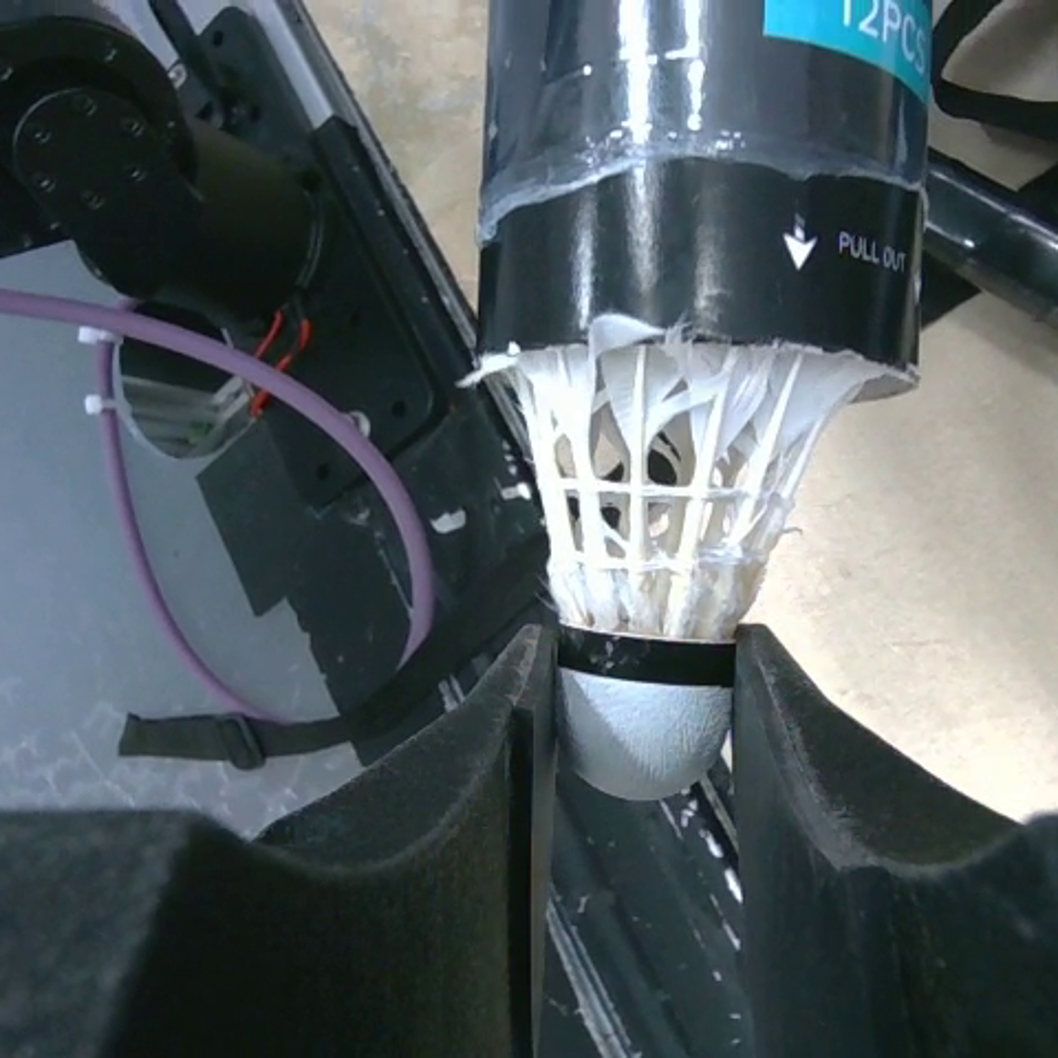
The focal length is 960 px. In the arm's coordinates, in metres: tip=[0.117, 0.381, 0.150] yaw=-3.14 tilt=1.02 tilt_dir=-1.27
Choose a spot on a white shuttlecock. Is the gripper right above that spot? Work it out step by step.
White shuttlecock: pixel (675, 424)
Spot straight below the gripper: (868, 622)
Offset right in the image ≈ 0.017 m, after correcting for the viewing angle (in raw pixels, the point is left of the landing spot)
Offset up in the image ≈ 0.029 m
Image right, in the arm's axes = (cos(yaw), sin(yaw)) = (cos(-3.14), sin(-3.14)) = (-1.000, -0.002)
Image up, in the arm's axes = (-sin(yaw), cos(yaw)) = (0.002, -1.000)
Move = offset right × image right + offset up × image up = 0.017 × (-1.000, -0.002) + 0.029 × (0.002, -1.000) = (-0.017, -0.029) m
Target = tip + move = (0.117, 0.381) + (-0.017, -0.029) = (0.100, 0.352) m
Length of the move = √((-0.017)² + (-0.029)²) = 0.034 m
Lined up (within 0.02 m)? 0.034 ≥ 0.02, so no
